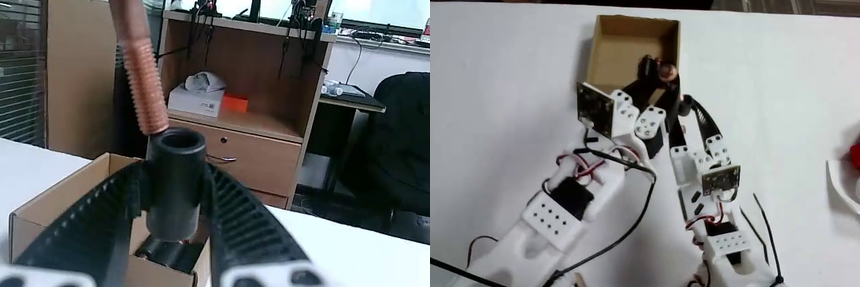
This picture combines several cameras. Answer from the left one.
* **depth to the dark sleeve at (176, 181):** 12.4 cm.
* **the dark sleeve at (176, 181) physical width:** 1.8 cm.
* **longest side of the dark sleeve at (176, 181):** 4.2 cm.
